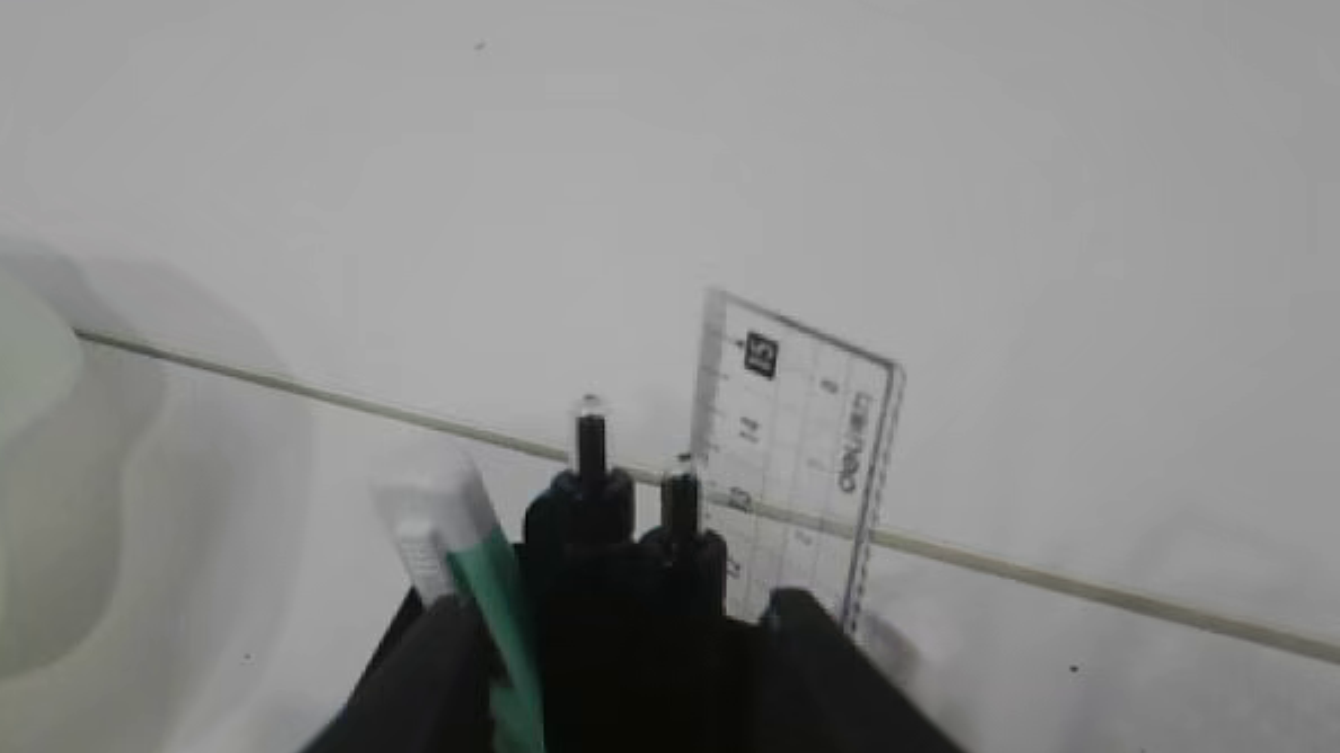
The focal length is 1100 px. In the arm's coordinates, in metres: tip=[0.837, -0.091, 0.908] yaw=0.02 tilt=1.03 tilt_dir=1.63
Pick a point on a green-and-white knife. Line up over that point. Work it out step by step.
Green-and-white knife: pixel (461, 557)
Going straight down, the gripper lands at: (624, 726)
Offset right in the picture ~ -0.021 m
Offset up in the picture ~ 0.019 m
Picture right, in the arm's axes = (cos(yaw), sin(yaw)) = (cos(0.02), sin(0.02)) = (1.000, 0.020)
Picture up, in the arm's axes = (-sin(yaw), cos(yaw)) = (-0.020, 1.000)
Move = offset right * picture right + offset up * picture up = -0.021 * (1.000, 0.020) + 0.019 * (-0.020, 1.000) = (-0.021, 0.019) m
Goal = tip + move = (0.837, -0.091) + (-0.021, 0.019) = (0.816, -0.072) m
Distance to move = sqrt((-0.021)**2 + 0.019**2) = 0.028 m
Lined up to begin with (within 0.02 m)? 0.028 >= 0.02, so no
